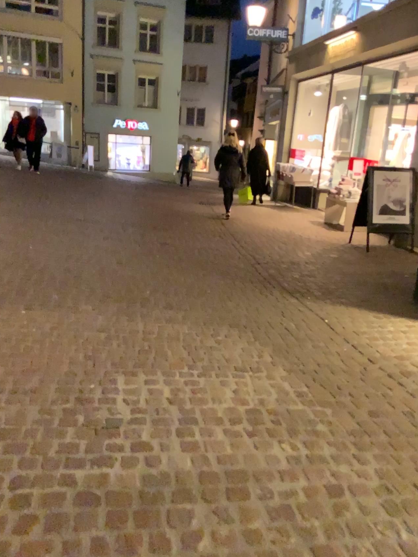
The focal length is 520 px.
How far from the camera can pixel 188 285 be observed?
4.69m

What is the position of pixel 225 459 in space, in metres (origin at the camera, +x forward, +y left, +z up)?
(2.20, -0.07, -0.77)

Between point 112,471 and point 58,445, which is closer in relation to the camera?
point 112,471

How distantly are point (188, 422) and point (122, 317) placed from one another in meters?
1.44

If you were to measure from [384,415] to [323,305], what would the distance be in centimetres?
184

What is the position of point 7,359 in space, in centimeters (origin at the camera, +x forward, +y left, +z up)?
(288, 112, -45)

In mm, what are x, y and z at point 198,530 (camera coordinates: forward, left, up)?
(1790, 37, -866)

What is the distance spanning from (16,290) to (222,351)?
5.66 feet

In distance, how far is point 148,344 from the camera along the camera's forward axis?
334 cm

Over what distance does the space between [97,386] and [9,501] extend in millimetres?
912

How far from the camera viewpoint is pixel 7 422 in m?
2.30

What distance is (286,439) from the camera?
240cm

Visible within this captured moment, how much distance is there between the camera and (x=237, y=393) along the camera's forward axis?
9.20ft

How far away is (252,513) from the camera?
74.9 inches

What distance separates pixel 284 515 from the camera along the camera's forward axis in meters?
1.91

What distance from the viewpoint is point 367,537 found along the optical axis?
6.07ft

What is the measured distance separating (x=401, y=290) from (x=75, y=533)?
4.02m

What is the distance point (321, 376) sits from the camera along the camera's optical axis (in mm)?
3130

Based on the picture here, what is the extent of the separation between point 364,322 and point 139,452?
98.9 inches
